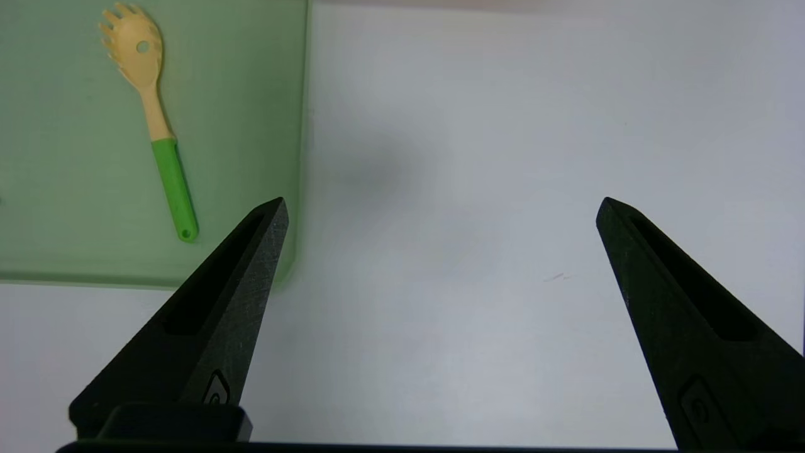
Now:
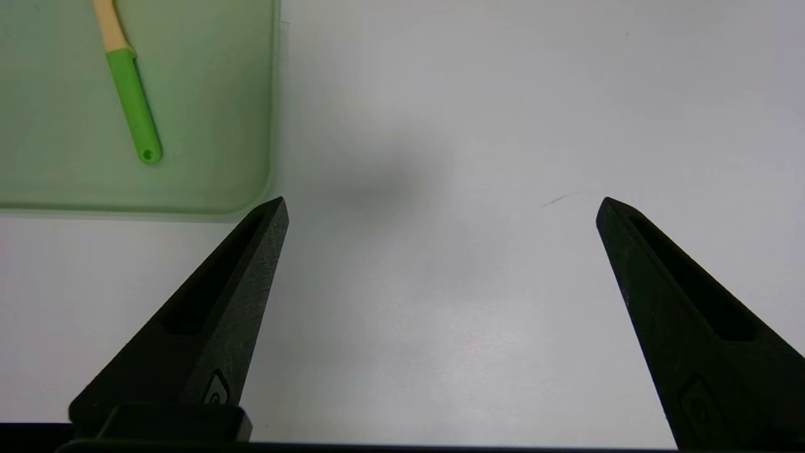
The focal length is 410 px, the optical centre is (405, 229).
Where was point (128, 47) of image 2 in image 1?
[171, 136]
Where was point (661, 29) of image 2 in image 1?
[661, 115]
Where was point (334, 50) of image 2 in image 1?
[357, 136]
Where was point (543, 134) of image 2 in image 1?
[549, 214]
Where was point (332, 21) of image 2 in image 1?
[355, 109]
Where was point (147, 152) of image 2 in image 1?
[185, 231]
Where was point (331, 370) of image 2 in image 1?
[352, 432]
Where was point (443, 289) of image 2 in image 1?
[455, 358]
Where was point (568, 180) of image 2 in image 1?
[572, 257]
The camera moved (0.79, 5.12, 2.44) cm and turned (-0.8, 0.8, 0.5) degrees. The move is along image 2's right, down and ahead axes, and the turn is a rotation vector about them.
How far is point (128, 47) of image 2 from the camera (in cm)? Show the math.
Same point in image 1: (171, 136)
Lens distortion: small
With the camera's turn undone = (171, 136) rotated by (0.8, -0.8, -0.5) degrees = (162, 131)
Shift in y = 131 - 47 = 84 px
Pixels from centre = 131 - 229 = -98 px
Depth = (focal length * move down - pixels from centre * move ahead) / shift = (410 * 5.12 - (-98) * 2.44) / 84 = (2099.2 - (-239.12)) / 84 = 2338.32 / 84 = 27.8 cm
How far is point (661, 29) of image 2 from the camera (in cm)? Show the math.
Same point in image 1: (661, 115)
Lens distortion: small
With the camera's turn undone = (661, 115) rotated by (0.8, -0.8, -0.5) degrees = (653, 108)
Shift in y = 108 - 29 = 79 px
Pixels from centre = 108 - 229 = -121 px
Depth = (focal length * move down - pixels from centre * move ahead) / shift = (410 * 5.12 - (-121) * 2.44) / 79 = (2099.2 - (-295.24)) / 79 = 2394.44 / 79 = 30.3 cm
